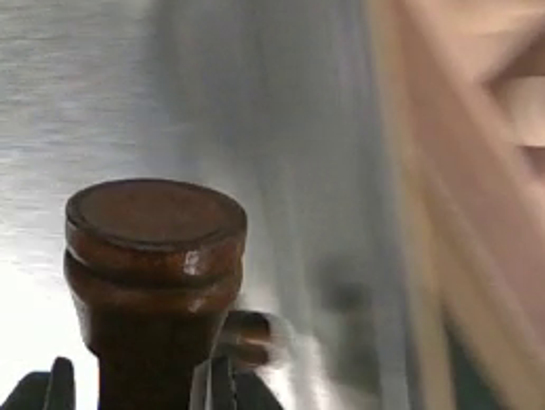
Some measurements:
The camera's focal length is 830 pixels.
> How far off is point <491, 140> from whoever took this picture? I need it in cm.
19.7 cm
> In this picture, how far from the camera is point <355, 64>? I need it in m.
0.151 m
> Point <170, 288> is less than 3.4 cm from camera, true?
nope
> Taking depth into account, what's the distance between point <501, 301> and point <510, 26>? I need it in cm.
6.3 cm
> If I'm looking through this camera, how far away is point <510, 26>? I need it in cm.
19.0 cm
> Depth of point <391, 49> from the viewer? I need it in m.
0.147 m
